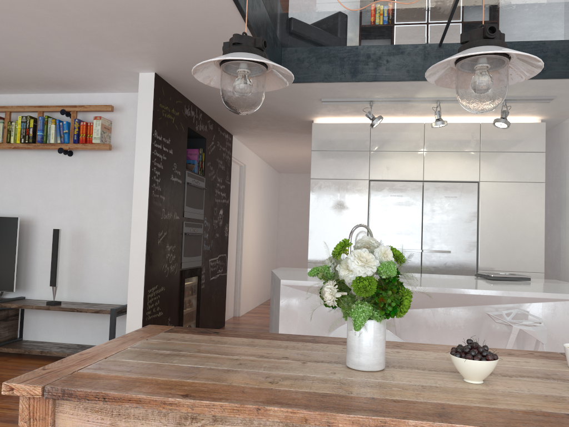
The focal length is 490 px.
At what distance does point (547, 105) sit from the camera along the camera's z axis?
468cm

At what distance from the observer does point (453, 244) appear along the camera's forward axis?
5.12 meters

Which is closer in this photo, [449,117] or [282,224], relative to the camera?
[449,117]

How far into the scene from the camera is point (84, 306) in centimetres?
446

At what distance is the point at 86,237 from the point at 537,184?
4.51 m

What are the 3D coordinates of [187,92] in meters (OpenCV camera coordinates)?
(-0.91, -1.14, 4.65)

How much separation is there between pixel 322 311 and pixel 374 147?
7.97 ft

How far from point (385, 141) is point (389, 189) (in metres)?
0.52

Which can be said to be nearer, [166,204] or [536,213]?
[166,204]

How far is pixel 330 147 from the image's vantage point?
212 inches

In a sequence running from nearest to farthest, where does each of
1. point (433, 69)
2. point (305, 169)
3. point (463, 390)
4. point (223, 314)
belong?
1. point (463, 390)
2. point (433, 69)
3. point (223, 314)
4. point (305, 169)

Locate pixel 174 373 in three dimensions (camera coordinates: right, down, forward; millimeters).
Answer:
(-335, 489, 1502)

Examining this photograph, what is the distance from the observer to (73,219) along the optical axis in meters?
4.75

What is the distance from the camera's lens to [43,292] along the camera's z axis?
4.76m

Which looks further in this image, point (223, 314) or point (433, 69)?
point (223, 314)

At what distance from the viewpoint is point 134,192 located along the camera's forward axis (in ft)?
13.4

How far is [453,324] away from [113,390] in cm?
256

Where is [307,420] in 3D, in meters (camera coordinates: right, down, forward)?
(0.06, 0.51, 1.22)

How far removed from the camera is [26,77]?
4364 mm

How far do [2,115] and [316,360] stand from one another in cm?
460

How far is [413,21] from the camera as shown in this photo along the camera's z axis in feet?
12.1

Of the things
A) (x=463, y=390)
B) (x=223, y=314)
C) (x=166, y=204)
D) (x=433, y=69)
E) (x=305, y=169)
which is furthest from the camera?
(x=305, y=169)

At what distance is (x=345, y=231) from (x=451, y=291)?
211 cm
